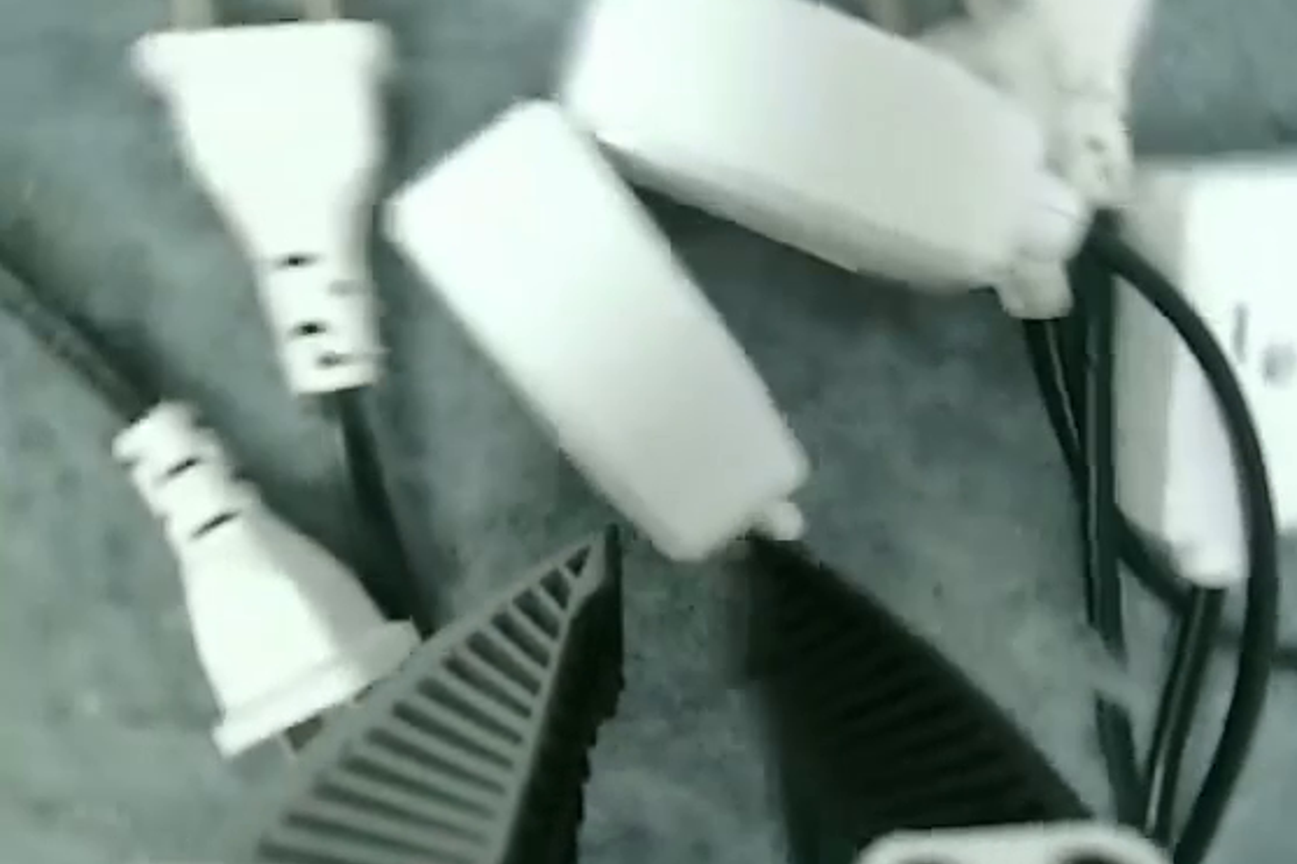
<question>Tell me the distance from the camera to the white oblong socket at [594, 334]. I need it in mm.</question>
<answer>Roughly 99 millimetres.</answer>
<question>The white oblong socket at [594, 334] width in mm?</question>
<answer>Roughly 20 millimetres.</answer>
<question>how long the white oblong socket at [594, 334] is in mm?</question>
<answer>Roughly 47 millimetres.</answer>
